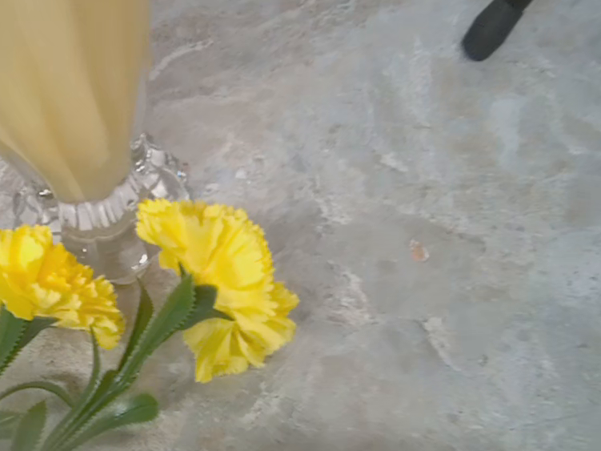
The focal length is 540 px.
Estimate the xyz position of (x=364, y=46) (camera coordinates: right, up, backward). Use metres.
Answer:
(0.031, 0.092, -0.350)

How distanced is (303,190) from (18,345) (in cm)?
15.6

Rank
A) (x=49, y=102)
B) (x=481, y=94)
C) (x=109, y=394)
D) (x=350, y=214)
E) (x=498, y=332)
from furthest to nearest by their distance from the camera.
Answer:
(x=481, y=94) > (x=350, y=214) > (x=498, y=332) > (x=109, y=394) > (x=49, y=102)

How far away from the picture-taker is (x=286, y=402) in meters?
0.220

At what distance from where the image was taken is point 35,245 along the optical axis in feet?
0.611

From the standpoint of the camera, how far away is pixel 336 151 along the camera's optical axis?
30.3cm

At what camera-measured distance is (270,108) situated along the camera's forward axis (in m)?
0.320

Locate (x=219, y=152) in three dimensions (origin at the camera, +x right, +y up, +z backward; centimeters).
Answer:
(-4.6, 3.5, -30.0)

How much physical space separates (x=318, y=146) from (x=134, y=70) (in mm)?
126

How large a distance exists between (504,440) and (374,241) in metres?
0.097

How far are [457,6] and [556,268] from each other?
171 mm

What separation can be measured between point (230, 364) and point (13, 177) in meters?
0.169

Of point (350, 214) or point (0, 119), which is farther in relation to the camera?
point (350, 214)

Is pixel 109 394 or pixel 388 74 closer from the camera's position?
pixel 109 394

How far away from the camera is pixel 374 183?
0.291 metres

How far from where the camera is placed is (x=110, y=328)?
0.678 ft

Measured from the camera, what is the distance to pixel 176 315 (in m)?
0.202

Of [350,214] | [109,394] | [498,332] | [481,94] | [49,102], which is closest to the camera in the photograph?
[49,102]

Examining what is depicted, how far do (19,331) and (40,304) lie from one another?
38 millimetres

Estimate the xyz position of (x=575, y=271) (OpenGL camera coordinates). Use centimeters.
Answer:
(11.4, -2.2, -26.5)

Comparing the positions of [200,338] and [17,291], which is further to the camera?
[200,338]

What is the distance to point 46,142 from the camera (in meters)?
0.192

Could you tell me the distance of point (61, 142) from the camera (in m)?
0.195
